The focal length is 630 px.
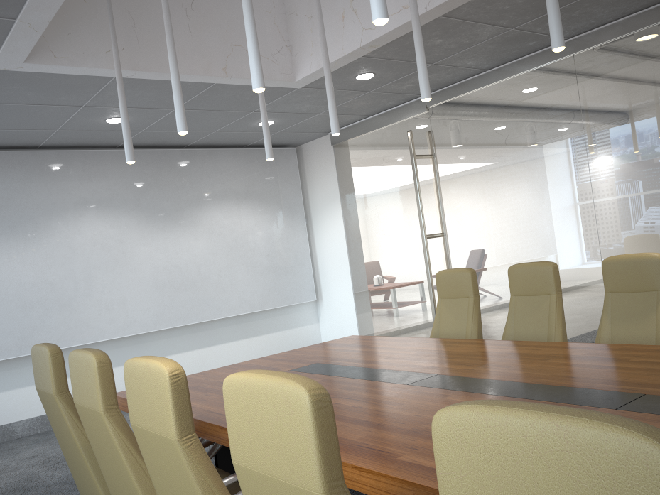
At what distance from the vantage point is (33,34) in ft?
14.4

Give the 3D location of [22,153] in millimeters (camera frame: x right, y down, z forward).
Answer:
(-3742, -1149, 7633)

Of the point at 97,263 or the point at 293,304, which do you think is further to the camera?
the point at 293,304

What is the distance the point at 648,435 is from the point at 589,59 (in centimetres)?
621

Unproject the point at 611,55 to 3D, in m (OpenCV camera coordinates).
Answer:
(2.70, -1.84, 6.11)

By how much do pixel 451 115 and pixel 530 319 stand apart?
11.5 feet

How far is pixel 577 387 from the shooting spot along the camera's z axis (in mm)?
3017

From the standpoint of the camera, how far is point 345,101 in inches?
304

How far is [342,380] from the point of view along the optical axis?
3.92m

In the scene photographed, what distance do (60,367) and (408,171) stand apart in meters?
5.84

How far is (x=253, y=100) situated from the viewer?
7053 millimetres

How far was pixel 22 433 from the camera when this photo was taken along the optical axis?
752cm

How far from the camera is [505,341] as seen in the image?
4530mm

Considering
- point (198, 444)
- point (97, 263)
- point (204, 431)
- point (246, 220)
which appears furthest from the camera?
point (246, 220)

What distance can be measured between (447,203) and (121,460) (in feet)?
19.3

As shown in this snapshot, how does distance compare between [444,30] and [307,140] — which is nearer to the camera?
[444,30]

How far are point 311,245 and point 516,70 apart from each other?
4.54 meters

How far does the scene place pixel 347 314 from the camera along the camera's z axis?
9.75m

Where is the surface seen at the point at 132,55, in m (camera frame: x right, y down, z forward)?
(-1.71, -1.67, 5.46)

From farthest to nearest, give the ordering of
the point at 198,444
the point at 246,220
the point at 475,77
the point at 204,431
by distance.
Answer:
1. the point at 246,220
2. the point at 475,77
3. the point at 204,431
4. the point at 198,444

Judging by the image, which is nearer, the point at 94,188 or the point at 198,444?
the point at 198,444

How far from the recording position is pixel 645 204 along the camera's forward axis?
5.99m

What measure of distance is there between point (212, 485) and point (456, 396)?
147 cm
